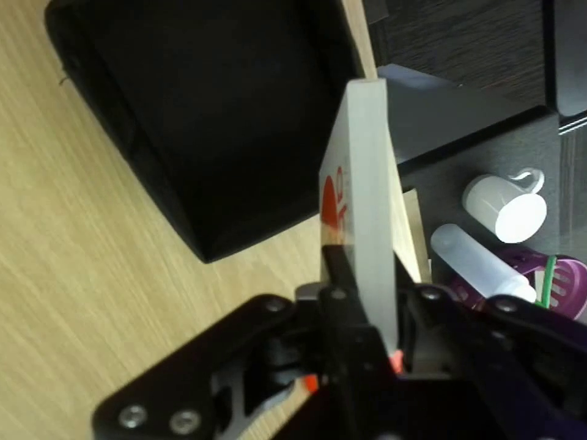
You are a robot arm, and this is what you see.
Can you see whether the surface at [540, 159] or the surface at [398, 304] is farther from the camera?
the surface at [540, 159]
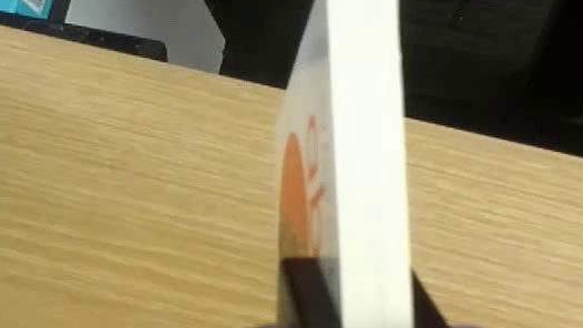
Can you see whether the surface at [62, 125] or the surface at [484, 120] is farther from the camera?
the surface at [484, 120]
